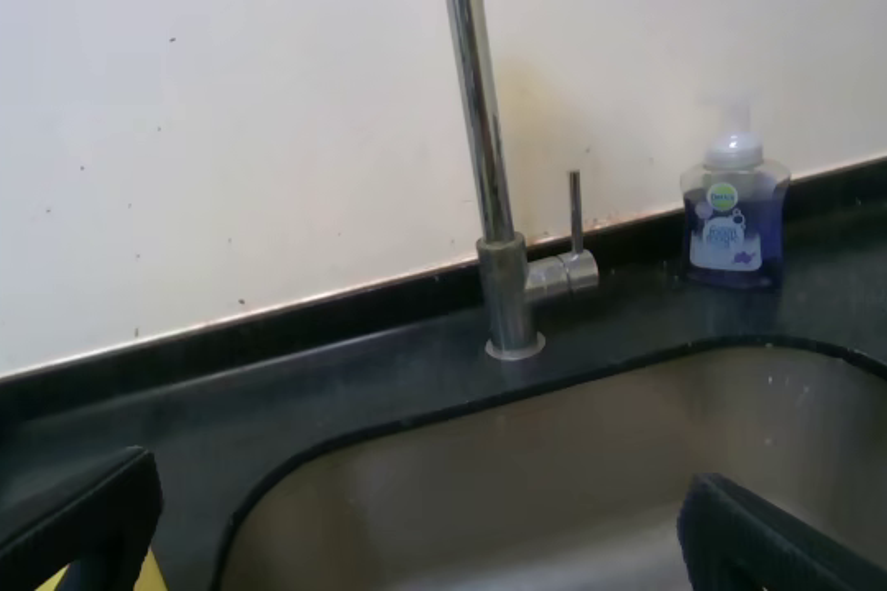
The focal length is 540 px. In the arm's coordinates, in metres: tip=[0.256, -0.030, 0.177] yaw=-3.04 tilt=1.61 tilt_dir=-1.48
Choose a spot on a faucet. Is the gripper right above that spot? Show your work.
Faucet: at (523, 284)
Where the gripper would land: below the picture
Error right in the picture ≈ 0.048 m
Error up in the picture ≈ 0.313 m
Picture right, in the arm's axes = (cos(yaw), sin(yaw)) = (cos(-3.04), sin(-3.04)) = (-0.995, -0.101)
Picture up, in the arm's axes = (-sin(yaw), cos(yaw)) = (0.101, -0.995)
Move = error right * picture right + error up * picture up = 0.048 * (-0.995, -0.101) + 0.313 * (0.101, -0.995) = (-0.016, -0.316) m
New position = tip + move = (0.256, -0.030) + (-0.016, -0.316) = (0.240, -0.346) m
Distance to move = sqrt((-0.016)^2 + (-0.316)^2) = 0.316 m
Lined up (within 0.02 m)? 0.316 >= 0.02, so no
